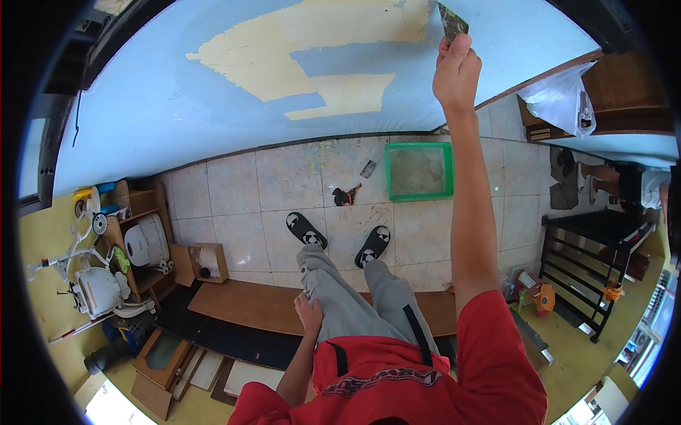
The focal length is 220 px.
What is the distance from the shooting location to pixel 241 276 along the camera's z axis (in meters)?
1.40

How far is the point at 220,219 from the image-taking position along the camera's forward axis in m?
1.32

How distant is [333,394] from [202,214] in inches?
61.47

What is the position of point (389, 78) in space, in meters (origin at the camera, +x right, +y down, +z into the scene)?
(0.082, -0.308, 0.423)

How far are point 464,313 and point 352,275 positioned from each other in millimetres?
1178

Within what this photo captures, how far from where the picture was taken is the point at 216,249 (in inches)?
51.51

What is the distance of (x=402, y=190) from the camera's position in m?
1.22

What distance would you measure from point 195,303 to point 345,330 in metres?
1.28

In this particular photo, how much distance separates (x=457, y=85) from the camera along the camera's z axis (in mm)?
214

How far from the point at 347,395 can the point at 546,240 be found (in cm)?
200.8

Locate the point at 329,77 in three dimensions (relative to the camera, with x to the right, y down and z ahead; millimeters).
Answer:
(-50, -295, 403)

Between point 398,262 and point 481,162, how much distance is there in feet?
3.81

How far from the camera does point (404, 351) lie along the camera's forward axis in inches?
17.17

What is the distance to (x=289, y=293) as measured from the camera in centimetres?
139.5

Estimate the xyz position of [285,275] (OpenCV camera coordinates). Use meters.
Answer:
(-0.451, 0.409, 1.374)

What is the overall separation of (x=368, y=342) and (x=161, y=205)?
1875mm

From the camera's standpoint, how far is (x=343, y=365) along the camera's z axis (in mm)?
391

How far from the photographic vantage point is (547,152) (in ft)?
3.95
